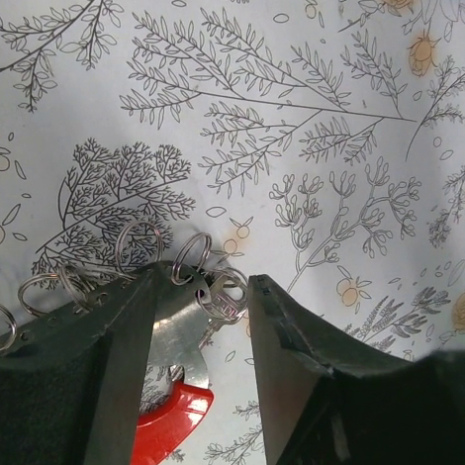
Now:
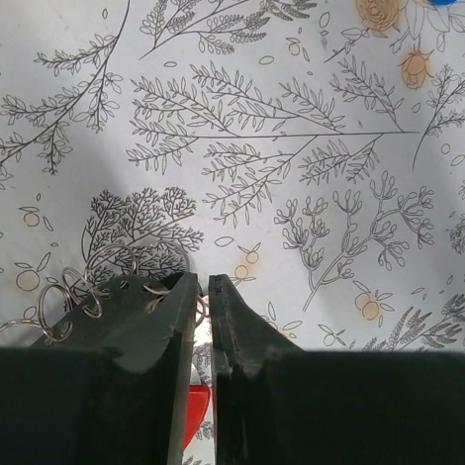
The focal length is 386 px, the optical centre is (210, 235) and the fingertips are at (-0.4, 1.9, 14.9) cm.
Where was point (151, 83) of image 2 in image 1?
[156, 22]
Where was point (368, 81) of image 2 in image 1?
[377, 60]
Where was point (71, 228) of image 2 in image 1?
[48, 178]
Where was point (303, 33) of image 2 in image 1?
out of view
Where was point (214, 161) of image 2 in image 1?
[214, 122]
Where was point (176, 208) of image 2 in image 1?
[169, 169]
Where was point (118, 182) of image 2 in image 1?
[107, 131]
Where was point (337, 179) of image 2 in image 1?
[336, 159]
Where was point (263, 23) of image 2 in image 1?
out of view
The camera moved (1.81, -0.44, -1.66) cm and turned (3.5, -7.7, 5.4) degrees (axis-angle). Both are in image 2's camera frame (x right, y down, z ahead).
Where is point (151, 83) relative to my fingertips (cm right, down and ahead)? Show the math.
In image 1: (156, 22)
Lens distortion: small
Corrected for the turn = (156, 22) rotated by (-3.5, 7.7, -5.4) degrees = (191, 58)
Disparity in x = 191 − 151 = 40 px
Pixels from centre = 191 − 210 = -19 px
Depth = (focal length × move right − pixels from centre × move ahead) ÷ disparity = (386 × 1.81 − (-19) × (-1.66)) ÷ 40 = (698.66 − 31.54) ÷ 40 = 667.12 ÷ 40 = 16.7 cm
Right of the camera = (x − centre x) × depth ÷ focal length = (151 − 210) × 16.7 ÷ 386 = -2.6 cm
Down from the camera = (y − centre y) × depth ÷ focal length = (83 − 235) × 16.7 ÷ 386 = -6.6 cm
Offset = (right, down, depth) − fingertips = (-2.6, -6.6, 16.7) − (-0.4, 1.9, 14.9) = (-2.2, -8.5, 1.8) cm
Between the fingers? no
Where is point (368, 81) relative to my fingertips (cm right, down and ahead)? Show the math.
In image 1: (377, 60)
Lens distortion: small
Corrected for the turn = (377, 60) rotated by (-3.5, 7.7, -5.4) degrees = (420, 59)
Disparity in x = 420 − 368 = 52 px
Pixels from centre = 420 − 210 = 210 px
Depth = (focal length × move right − pixels from centre × move ahead) ÷ disparity = (386 × 1.81 − 210 × (-1.66)) ÷ 52 = (698.66 − (-348.6)) ÷ 52 = 1047.26 ÷ 52 = 20.1 cm
Right of the camera ≈ 8.4 cm
Down from the camera ≈ -8.2 cm
Offset = (right, down, depth) − fingertips = (8.4, -8.2, 20.1) − (-0.4, 1.9, 14.9) = (8.8, -10.1, 5.2) cm
Between the fingers? no
